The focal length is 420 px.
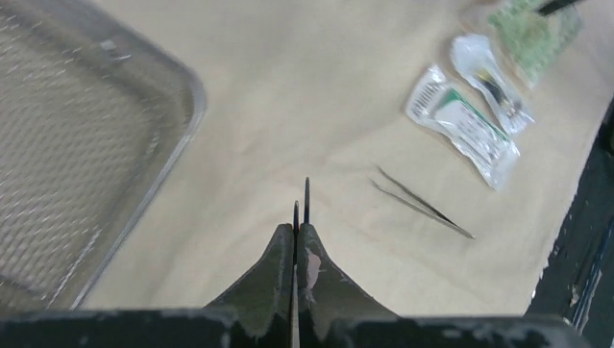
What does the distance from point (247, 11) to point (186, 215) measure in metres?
0.170

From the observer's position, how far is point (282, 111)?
1.109ft

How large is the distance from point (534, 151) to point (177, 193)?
0.345m

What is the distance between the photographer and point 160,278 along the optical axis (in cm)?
29.8

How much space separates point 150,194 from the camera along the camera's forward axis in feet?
0.890

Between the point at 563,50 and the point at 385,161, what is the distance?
24.7 cm

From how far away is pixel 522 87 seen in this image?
40.8cm

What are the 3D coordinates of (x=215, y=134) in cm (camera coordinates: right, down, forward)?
(-7.0, -3.1, 32.0)

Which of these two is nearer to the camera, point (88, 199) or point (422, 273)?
point (88, 199)

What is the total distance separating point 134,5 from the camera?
0.309m

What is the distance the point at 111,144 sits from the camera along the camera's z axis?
0.296 m

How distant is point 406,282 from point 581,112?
10.69 inches

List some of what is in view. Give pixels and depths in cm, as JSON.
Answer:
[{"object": "tweezers", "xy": [421, 205], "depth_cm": 37.1}]

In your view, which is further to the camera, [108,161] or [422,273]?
[422,273]

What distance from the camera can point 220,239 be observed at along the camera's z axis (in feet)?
1.029

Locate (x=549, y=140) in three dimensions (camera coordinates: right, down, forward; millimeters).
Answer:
(247, -34, 425)

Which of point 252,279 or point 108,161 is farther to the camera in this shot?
point 108,161

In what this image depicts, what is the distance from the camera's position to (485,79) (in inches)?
15.42
